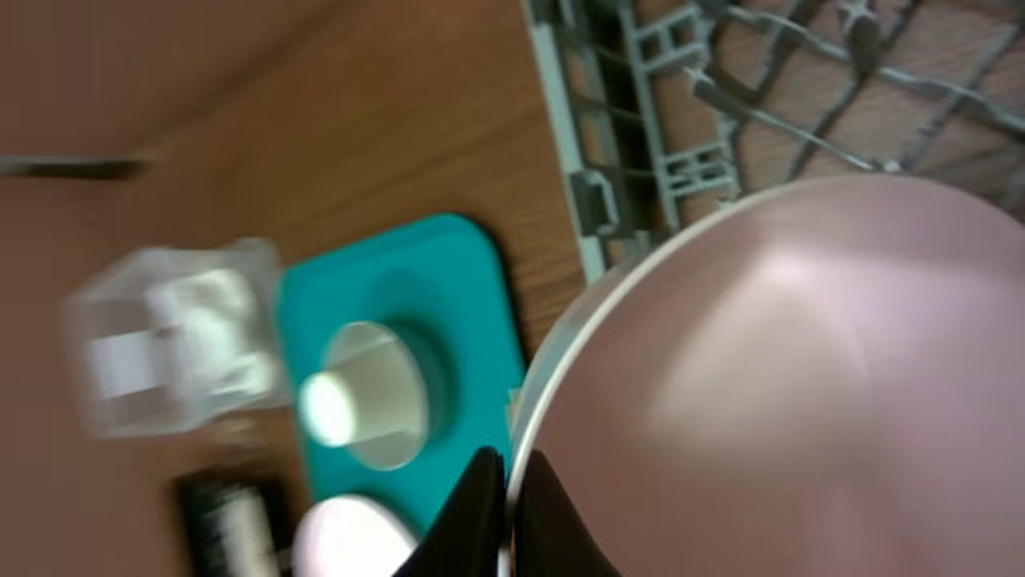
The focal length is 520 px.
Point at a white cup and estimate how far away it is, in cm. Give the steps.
Position in the image: (364, 395)
Edge pixels: (325, 366), (425, 435)
Span in the image = √((425 - 325)² + (435 - 366)²) = 121 px
Actual span ≈ 9.0 cm
Distance = focal length · actual span / span in the image = 520 · 9.0 / 121 = 38.7 cm
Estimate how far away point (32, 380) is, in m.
0.778
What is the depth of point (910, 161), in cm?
23.3
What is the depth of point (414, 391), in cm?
39.5
